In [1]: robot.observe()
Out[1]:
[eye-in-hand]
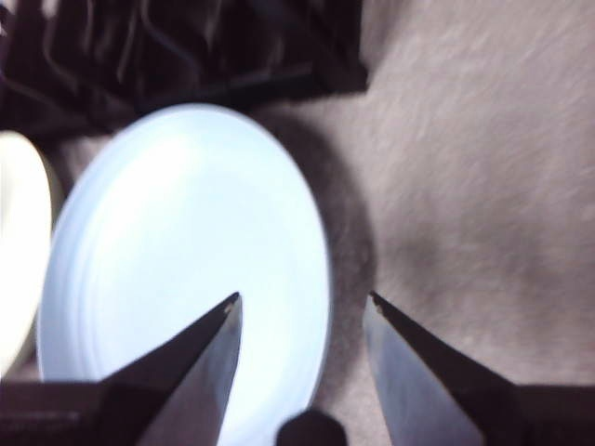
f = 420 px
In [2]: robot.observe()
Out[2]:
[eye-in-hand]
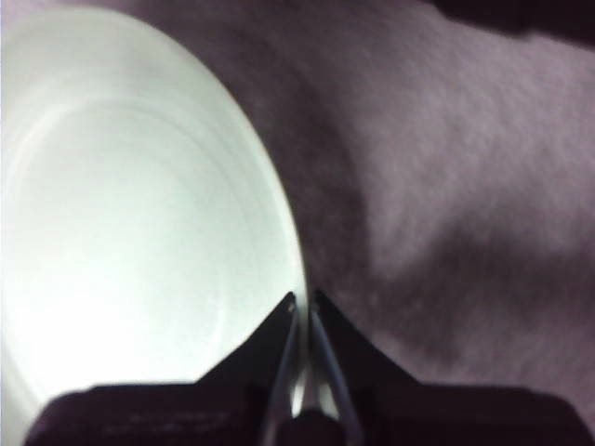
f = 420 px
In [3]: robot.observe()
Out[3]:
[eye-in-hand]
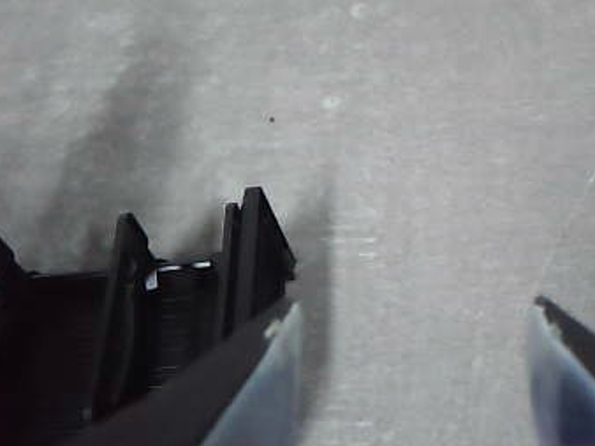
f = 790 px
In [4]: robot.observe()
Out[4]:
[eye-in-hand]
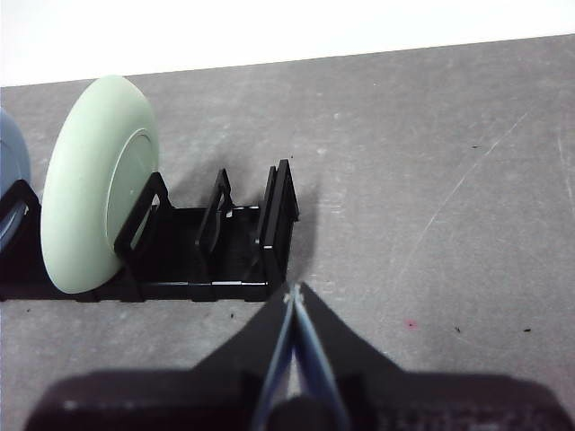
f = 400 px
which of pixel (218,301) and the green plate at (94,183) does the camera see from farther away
Pixel (218,301) sits farther back.
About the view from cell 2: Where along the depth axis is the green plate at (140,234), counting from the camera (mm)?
163 millimeters from the camera.
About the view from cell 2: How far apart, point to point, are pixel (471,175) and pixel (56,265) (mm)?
I get 168 millimeters.
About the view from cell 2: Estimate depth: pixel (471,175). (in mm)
Roughly 114 millimeters.
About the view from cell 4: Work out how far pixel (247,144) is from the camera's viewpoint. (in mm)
I'd estimate 567 millimeters.
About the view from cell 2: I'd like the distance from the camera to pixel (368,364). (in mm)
87 millimeters, roughly.
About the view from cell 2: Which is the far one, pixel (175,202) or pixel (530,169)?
Pixel (175,202) is more distant.
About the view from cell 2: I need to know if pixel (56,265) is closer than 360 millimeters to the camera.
Yes.
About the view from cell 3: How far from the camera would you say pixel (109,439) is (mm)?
Roughly 89 millimeters from the viewpoint.
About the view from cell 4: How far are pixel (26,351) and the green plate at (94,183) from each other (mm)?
They're about 198 millimeters apart.
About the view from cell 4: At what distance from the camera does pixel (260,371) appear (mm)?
Depth: 77 millimeters.
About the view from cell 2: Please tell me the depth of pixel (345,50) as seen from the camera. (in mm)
The camera is 132 millimeters from pixel (345,50).
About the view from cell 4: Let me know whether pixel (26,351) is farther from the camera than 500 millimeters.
No.
